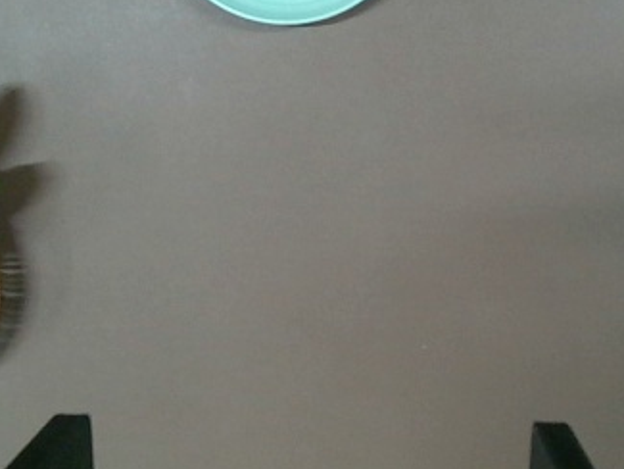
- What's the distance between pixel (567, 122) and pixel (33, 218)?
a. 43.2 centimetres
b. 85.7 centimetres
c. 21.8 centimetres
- a
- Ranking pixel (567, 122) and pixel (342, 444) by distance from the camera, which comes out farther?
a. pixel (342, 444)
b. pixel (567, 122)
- a
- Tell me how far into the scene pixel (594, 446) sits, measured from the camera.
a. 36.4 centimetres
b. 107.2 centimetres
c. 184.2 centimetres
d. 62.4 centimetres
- d
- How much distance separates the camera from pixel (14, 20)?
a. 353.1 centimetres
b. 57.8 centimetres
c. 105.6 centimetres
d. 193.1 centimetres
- b
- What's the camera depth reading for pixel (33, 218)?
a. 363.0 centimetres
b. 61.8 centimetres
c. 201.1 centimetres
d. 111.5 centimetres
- b
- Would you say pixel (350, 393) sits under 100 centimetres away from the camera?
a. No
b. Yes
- b
